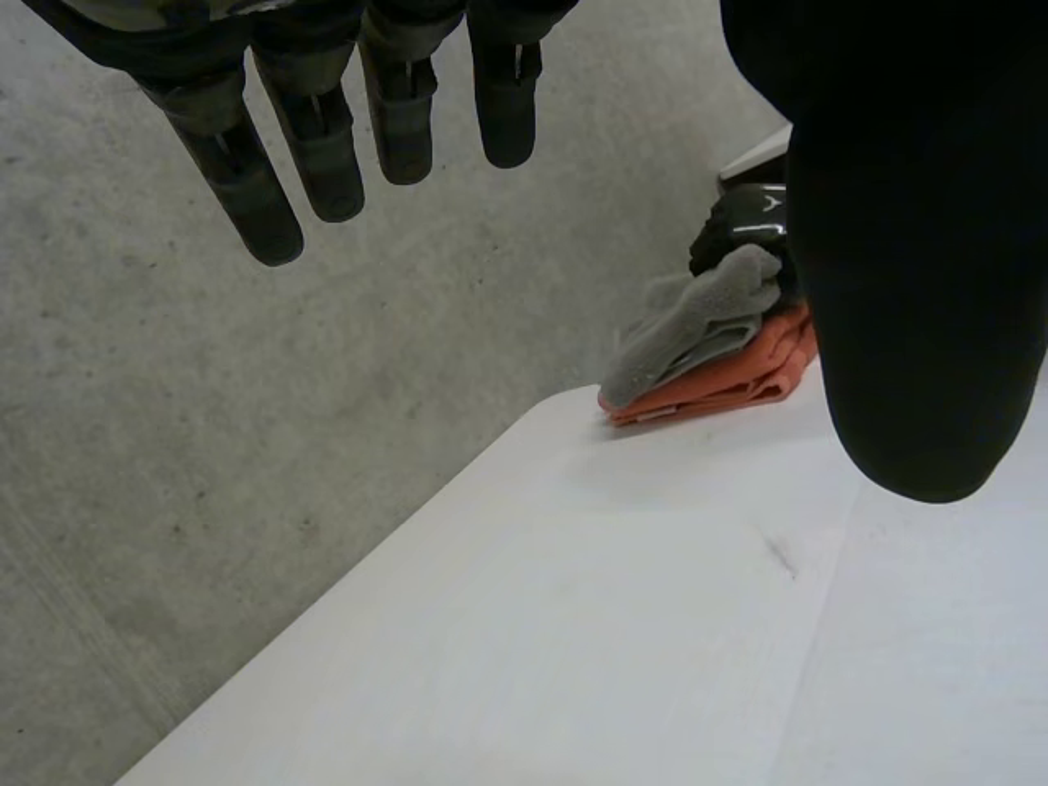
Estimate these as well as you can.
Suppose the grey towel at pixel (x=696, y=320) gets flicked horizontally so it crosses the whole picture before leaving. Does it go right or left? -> Left.
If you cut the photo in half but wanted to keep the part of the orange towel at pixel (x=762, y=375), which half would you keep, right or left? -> Right.
